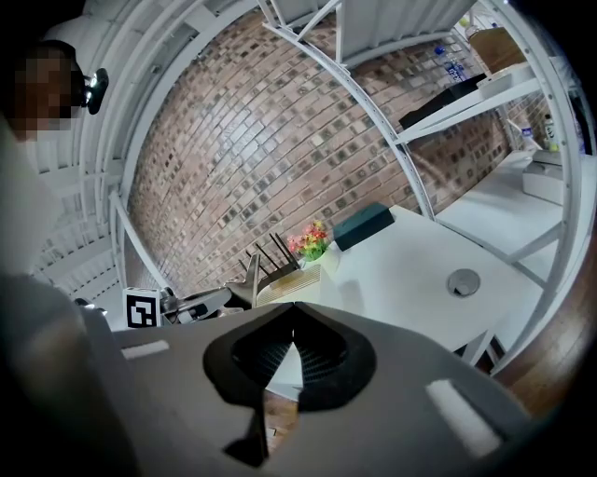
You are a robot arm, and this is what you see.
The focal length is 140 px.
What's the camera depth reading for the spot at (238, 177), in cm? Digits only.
68.3
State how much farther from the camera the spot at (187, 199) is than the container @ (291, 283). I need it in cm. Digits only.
46.5
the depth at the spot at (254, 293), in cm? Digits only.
24.0
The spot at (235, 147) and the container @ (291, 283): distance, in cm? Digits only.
71.2
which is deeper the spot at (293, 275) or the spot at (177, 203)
spot at (177, 203)
